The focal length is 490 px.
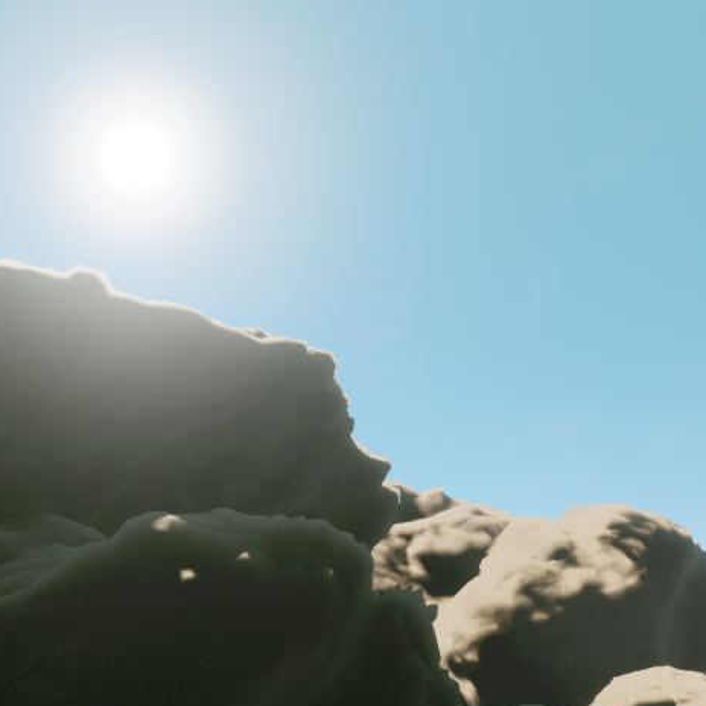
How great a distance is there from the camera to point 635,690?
51.4m

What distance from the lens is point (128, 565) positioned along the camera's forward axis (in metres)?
12.1

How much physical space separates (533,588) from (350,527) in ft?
130

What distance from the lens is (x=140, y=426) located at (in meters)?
30.0

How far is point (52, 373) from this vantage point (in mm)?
30451

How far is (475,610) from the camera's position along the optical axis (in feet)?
236

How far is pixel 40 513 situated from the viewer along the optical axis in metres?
24.1

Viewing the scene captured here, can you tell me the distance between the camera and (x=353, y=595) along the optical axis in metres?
15.1

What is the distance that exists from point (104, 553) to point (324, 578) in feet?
19.6

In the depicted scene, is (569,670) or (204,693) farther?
(569,670)

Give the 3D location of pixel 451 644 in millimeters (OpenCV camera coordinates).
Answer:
(13921, 42201, 69756)

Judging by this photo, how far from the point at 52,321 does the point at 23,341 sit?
263cm

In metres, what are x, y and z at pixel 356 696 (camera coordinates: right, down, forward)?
(0.07, 10.13, 14.07)

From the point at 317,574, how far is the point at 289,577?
99 cm

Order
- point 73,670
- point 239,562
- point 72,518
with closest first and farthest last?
point 73,670
point 239,562
point 72,518

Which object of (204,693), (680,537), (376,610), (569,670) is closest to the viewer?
(204,693)

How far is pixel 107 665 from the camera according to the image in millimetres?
9891

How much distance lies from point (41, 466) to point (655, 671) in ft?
211

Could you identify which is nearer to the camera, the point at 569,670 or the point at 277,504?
the point at 277,504

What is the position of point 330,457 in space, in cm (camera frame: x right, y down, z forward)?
(-211, 948, 4332)

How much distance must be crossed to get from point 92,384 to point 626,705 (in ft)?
195

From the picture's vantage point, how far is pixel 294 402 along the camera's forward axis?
121 ft

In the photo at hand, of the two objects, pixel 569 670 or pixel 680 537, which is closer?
pixel 569 670
